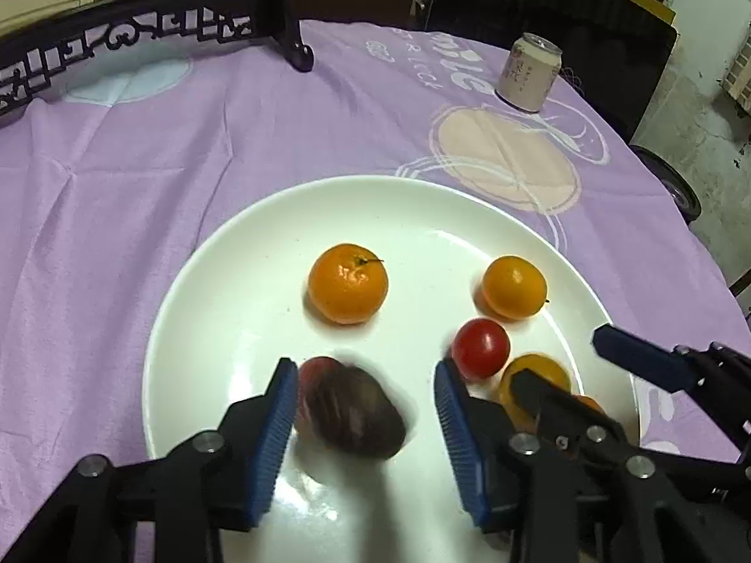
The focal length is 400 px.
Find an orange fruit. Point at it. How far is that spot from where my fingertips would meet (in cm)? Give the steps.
Where the fingertips would meet: at (363, 369), depth ≈ 13.1 cm
Orange fruit: at (348, 285), depth ≈ 19.0 cm
Ahead = object depth - fingertip depth = 19.0 - 13.1 = 5.9 cm
Right of the fingertips ≈ -0.7 cm
Down from the fingertips ≈ -2.5 cm
Total distance = √(ahead² + right² + down²) = √(5.9² + (-0.7)² + (-2.5)²) = 6.4 cm
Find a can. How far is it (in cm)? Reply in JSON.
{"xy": [532, 67], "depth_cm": 40.2}
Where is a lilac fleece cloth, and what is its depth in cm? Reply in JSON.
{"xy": [65, 259], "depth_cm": 20.1}
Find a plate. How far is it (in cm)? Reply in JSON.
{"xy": [369, 558], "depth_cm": 14.2}
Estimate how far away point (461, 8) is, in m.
0.924
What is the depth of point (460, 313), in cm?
23.4
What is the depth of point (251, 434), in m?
0.082
